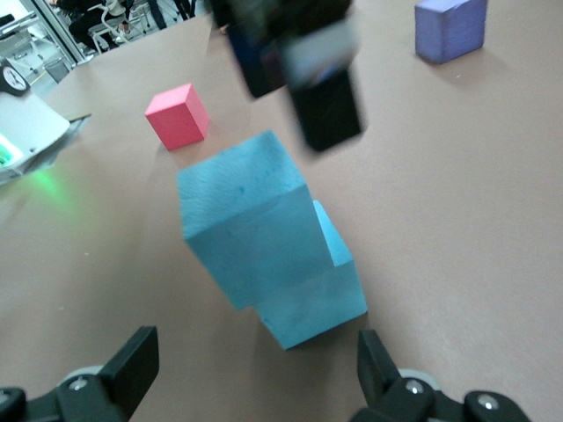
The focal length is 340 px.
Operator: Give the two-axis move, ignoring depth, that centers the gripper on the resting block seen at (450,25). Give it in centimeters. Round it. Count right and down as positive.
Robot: 21, -25
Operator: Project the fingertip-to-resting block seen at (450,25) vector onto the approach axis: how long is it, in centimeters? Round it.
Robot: 26
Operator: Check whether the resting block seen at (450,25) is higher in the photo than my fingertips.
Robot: yes
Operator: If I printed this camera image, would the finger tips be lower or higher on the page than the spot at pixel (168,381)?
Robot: higher
